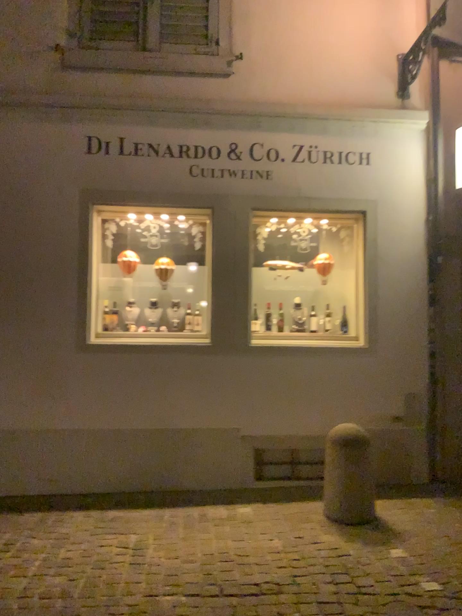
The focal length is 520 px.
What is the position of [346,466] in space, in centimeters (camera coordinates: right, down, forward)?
(85, 121, 377)

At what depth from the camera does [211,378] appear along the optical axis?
4602 mm

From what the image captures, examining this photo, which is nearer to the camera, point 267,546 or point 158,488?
point 267,546

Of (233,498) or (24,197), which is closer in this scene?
(233,498)

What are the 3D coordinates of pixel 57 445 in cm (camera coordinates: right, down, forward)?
(-149, 124, 446)

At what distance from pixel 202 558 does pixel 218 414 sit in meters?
1.48

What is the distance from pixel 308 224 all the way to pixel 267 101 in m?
1.20

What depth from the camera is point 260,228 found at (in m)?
4.70

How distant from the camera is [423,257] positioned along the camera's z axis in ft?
15.5

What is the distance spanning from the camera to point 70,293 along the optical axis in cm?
455

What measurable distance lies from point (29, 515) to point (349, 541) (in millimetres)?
2440

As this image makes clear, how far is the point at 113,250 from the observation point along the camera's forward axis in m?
4.86

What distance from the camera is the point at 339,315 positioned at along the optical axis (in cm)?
486

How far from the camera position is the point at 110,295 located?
4.88 m

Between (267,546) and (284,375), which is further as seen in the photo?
(284,375)

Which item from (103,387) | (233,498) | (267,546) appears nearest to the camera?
(267,546)

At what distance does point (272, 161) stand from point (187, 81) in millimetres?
1035

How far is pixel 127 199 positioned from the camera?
15.3ft

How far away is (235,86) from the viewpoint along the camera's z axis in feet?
15.4

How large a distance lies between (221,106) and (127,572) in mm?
3835

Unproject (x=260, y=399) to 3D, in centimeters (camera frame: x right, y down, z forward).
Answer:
(27, 88, 462)

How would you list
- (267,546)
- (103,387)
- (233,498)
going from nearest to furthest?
(267,546) → (233,498) → (103,387)

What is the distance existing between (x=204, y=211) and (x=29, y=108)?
5.87ft
